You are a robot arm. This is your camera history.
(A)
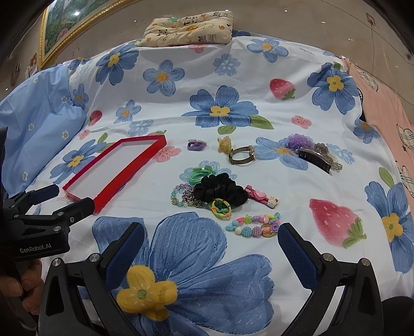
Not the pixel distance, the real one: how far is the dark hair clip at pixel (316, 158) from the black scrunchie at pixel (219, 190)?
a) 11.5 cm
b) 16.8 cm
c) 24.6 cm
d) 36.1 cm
c) 24.6 cm
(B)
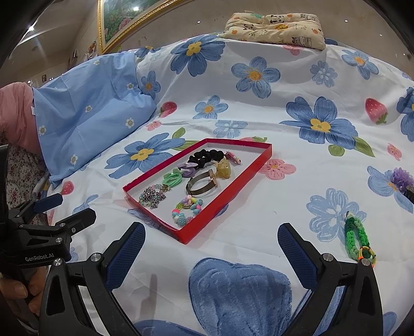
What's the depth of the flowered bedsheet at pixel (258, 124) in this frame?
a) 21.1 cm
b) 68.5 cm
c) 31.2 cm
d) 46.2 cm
d) 46.2 cm
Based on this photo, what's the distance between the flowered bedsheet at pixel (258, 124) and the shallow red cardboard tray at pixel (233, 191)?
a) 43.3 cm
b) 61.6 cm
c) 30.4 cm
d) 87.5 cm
c) 30.4 cm
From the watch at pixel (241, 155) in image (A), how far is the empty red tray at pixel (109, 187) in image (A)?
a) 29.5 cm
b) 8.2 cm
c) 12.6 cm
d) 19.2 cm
a) 29.5 cm
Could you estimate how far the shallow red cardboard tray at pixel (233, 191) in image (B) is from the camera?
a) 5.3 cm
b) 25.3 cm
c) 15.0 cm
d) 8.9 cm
b) 25.3 cm
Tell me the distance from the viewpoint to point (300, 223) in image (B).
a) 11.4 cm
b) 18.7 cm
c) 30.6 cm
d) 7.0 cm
b) 18.7 cm
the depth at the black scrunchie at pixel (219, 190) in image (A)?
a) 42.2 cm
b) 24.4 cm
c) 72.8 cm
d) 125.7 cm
b) 24.4 cm
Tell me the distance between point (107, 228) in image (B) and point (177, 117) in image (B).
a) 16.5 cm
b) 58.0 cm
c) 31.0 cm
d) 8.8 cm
b) 58.0 cm
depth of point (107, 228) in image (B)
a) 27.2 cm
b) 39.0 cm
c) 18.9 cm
c) 18.9 cm
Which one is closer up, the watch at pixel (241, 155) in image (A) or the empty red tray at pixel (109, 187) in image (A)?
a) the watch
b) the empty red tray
b) the empty red tray
